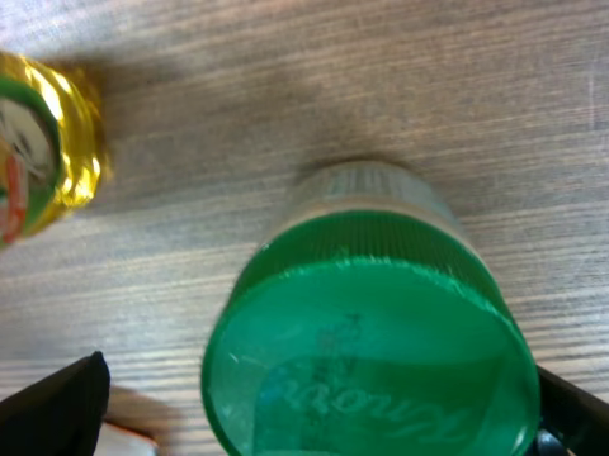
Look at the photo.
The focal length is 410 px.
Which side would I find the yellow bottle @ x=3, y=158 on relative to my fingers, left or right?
Left.
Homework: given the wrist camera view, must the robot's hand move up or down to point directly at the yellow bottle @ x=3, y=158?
Up.
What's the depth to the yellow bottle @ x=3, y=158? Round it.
5 inches.
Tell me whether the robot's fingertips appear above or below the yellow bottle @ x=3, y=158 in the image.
Below.
